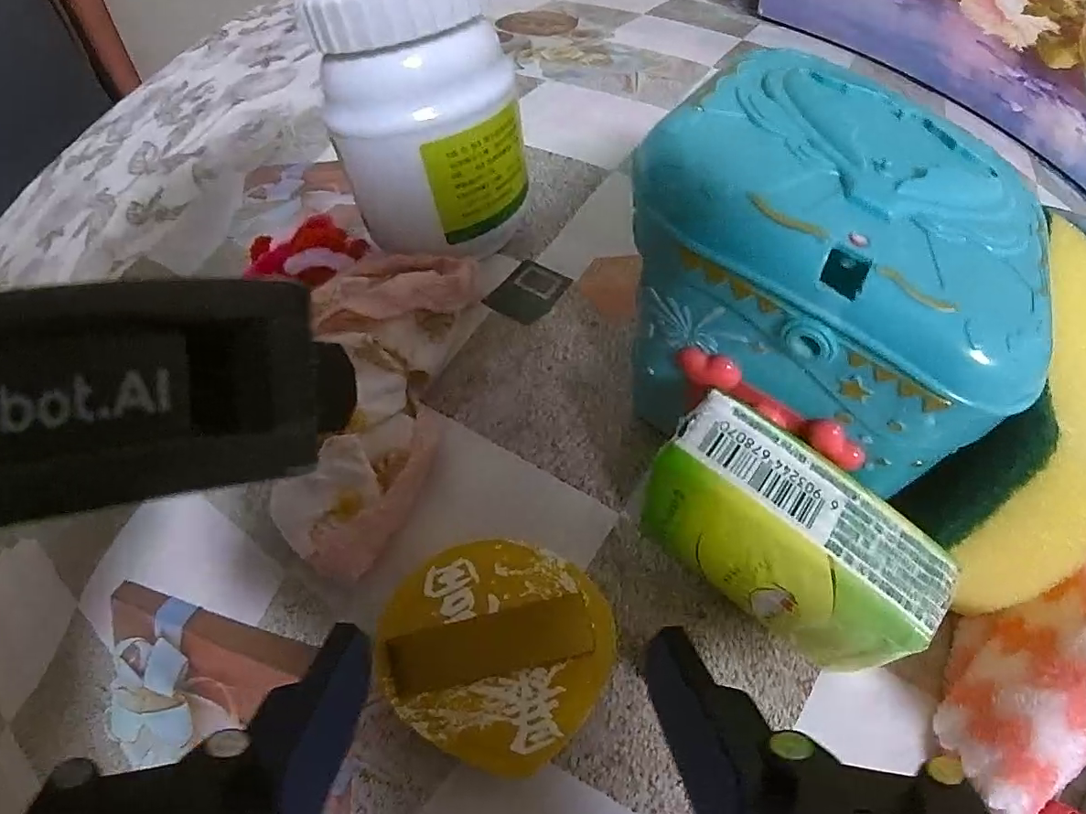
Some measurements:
How wide does the hand have to open to take the yellow round lid?
(A) 10.3 centimetres (B) 5.1 centimetres (C) 20.9 centimetres
=> (B) 5.1 centimetres
How far is the yellow round lid from me, looking through this camera?
(A) 7.6 centimetres (B) 11.3 centimetres
=> (B) 11.3 centimetres
Please report the distance between the lens and the teal plastic chest.
(A) 6.4 centimetres (B) 10.5 centimetres
=> (A) 6.4 centimetres
Q: distance between the white pill bottle at x=430, y=116 and the green packet at x=787, y=564?
(A) 13.4 centimetres (B) 20.2 centimetres
=> (A) 13.4 centimetres
